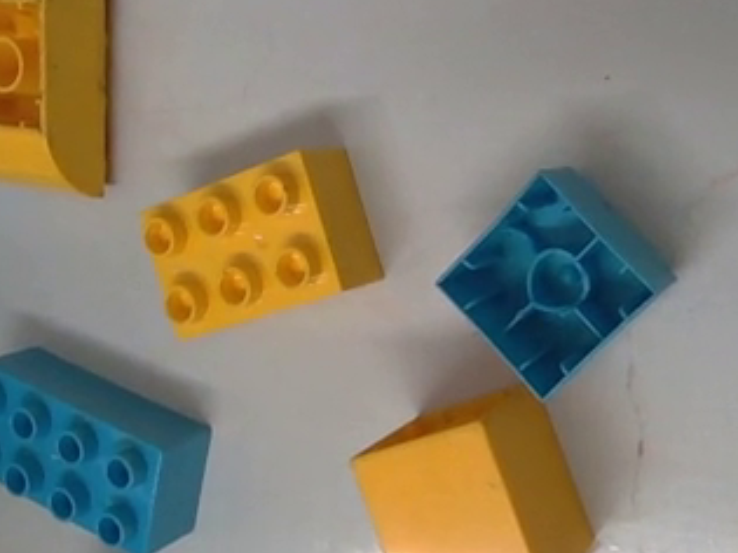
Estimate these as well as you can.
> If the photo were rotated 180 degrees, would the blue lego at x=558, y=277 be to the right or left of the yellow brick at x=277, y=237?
left
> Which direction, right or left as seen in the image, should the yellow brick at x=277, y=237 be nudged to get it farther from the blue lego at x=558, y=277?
left
